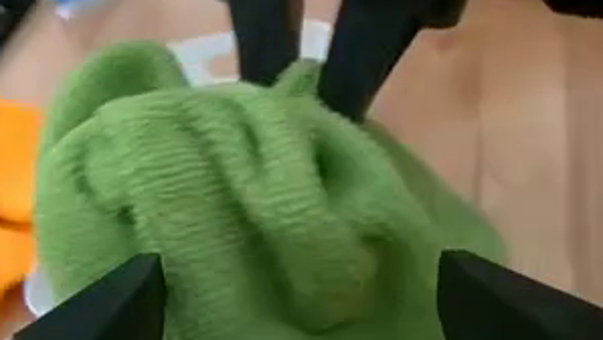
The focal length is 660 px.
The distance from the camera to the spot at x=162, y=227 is 118 mm.
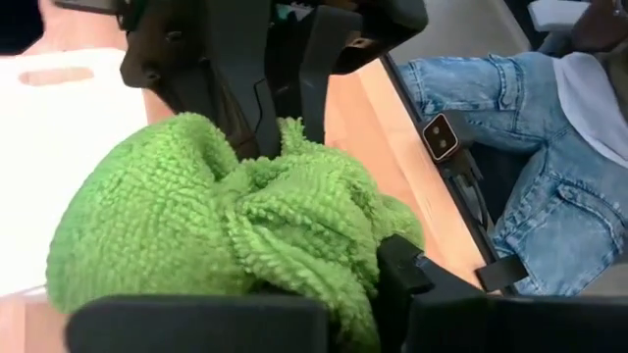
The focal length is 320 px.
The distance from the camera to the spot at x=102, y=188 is 75 mm.
